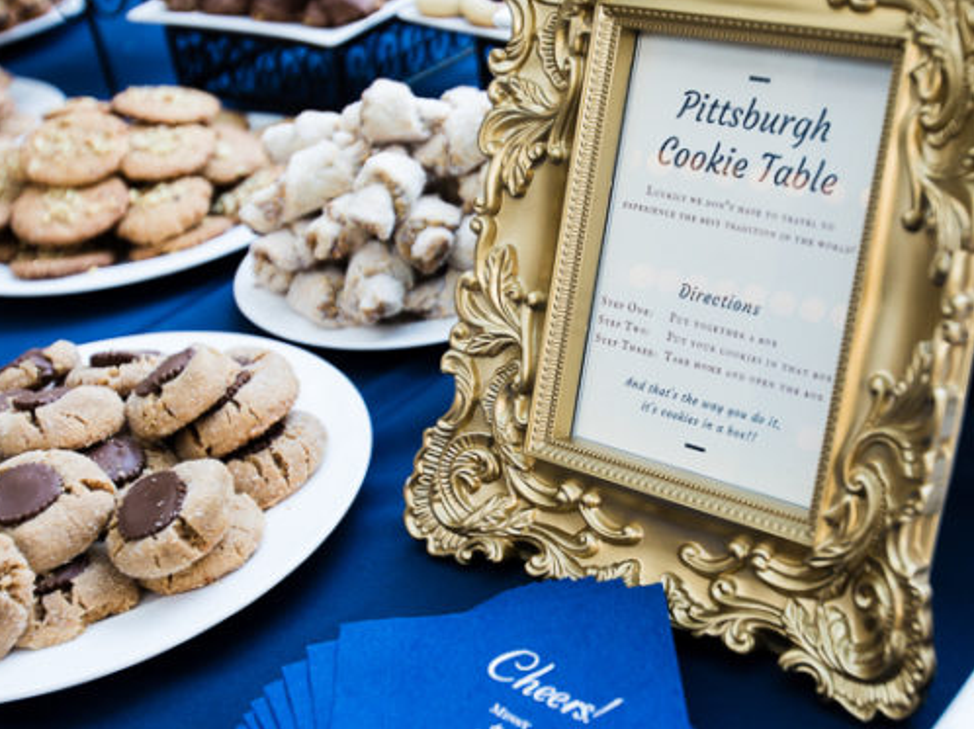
Prompt: Estimate the distance between the camera and the brown cookie at (69, 214).
Options: 84.2cm | 184.3cm
Response: 84.2cm

Prompt: Check which of the point at (341, 2) and the white sign card is farther from the camera.
Options: the point at (341, 2) | the white sign card
Response: the point at (341, 2)

Prompt: So how far away from us is the pile of cookies at (110, 182) in this picture?
Options: 169.8cm | 87.0cm
Response: 87.0cm

